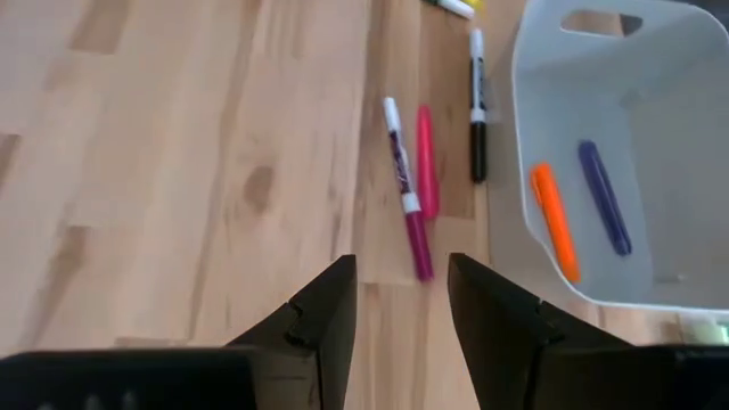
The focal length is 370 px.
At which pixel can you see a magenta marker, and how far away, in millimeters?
[407,195], 252 millimeters

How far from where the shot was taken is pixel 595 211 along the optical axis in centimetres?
27.4

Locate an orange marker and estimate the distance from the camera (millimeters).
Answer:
(555, 222), 262 millimeters

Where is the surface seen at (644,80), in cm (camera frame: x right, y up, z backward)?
(21.3, 9.8, -28.5)

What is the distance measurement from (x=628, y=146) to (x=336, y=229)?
244 mm

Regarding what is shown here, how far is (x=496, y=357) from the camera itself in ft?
0.240

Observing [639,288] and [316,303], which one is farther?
[639,288]

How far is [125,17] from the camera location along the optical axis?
0.903ft

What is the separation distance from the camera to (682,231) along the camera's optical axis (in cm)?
25.2

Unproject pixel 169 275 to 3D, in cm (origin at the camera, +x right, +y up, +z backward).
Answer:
(-12.5, -4.3, -22.5)

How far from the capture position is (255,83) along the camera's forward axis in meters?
0.273

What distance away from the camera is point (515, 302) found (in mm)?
73

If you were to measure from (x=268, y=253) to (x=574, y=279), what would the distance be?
0.208 meters

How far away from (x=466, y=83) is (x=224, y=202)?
20.7 centimetres

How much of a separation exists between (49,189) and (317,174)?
0.555 ft

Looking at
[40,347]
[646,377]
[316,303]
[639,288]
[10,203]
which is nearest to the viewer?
[646,377]

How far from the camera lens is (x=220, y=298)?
22.5cm

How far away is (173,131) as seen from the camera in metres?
0.254

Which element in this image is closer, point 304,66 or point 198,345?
point 198,345
